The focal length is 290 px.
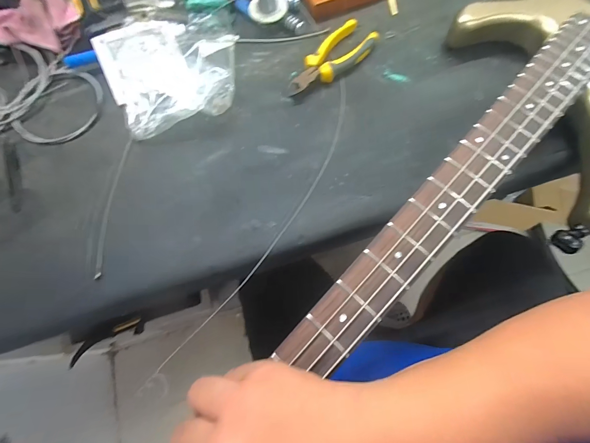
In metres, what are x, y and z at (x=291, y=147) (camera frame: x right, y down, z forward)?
(-0.004, -0.092, 0.355)

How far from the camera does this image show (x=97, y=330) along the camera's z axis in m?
0.710

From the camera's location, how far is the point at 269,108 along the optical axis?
1.236 ft

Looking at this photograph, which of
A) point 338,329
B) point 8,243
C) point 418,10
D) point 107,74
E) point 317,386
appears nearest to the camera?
point 317,386

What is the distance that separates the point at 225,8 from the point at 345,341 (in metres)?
0.450

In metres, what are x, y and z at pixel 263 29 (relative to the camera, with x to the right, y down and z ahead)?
(-0.046, -0.284, 0.423)

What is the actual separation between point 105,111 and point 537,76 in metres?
0.515

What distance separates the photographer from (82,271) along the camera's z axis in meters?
0.303

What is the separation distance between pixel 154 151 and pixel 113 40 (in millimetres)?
175

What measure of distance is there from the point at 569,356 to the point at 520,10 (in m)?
0.400

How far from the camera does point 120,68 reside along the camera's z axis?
0.388m

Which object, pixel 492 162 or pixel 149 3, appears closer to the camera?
pixel 492 162

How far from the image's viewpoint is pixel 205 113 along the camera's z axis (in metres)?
0.347

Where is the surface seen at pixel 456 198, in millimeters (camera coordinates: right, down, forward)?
(149, -22, 264)

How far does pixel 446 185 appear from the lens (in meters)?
0.270

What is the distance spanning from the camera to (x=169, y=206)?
0.334 meters

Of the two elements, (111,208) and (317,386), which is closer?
(317,386)

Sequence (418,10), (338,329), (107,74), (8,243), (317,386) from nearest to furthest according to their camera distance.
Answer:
(317,386), (338,329), (8,243), (107,74), (418,10)

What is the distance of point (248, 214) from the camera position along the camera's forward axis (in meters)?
0.324

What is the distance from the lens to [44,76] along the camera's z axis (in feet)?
1.287

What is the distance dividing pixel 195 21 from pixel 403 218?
1.292 feet

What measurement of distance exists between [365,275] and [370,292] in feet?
0.047

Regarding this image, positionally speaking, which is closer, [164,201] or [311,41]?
[164,201]
